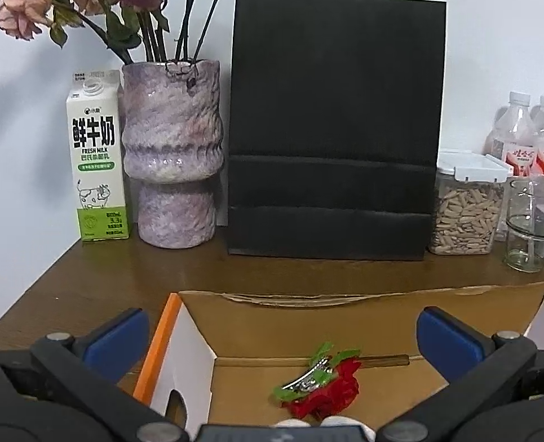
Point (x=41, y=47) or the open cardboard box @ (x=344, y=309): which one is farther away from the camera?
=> Point (x=41, y=47).
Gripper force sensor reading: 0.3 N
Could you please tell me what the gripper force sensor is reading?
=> 0.3 N
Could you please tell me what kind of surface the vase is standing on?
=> It is standing on a dark brown tabletop against a pale wall.
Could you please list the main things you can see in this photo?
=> I can see a milk carton, a vase with flowers, a black paper bag, a jar of seeds, bottles, a glass, and an open box with a red and green item inside.
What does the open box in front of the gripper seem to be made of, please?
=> It seems to be made of cardboard.
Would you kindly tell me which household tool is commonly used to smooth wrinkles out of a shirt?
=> A clothes iron
